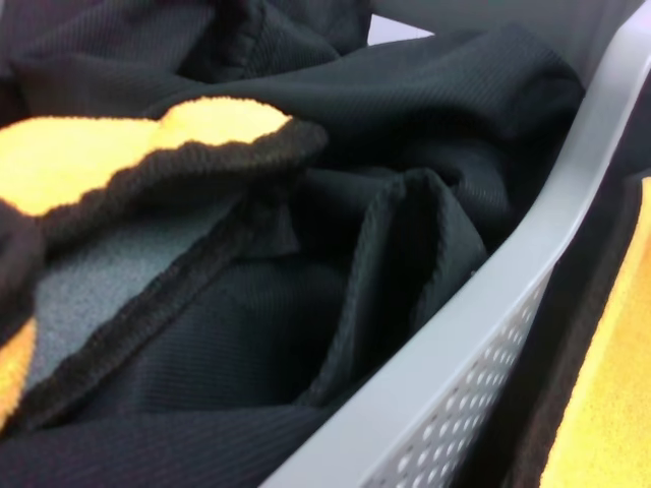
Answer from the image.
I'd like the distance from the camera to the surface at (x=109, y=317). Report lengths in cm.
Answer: It's about 11.2cm away.
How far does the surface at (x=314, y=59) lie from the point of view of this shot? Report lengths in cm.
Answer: 20.0cm, roughly.
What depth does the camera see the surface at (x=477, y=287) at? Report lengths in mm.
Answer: Maybe 111mm.
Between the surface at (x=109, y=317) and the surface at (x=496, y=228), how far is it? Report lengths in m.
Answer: My estimate is 0.082m.
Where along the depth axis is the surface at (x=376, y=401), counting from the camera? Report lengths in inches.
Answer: About 3.6in from the camera.
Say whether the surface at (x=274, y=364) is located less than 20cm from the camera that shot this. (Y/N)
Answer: Y.
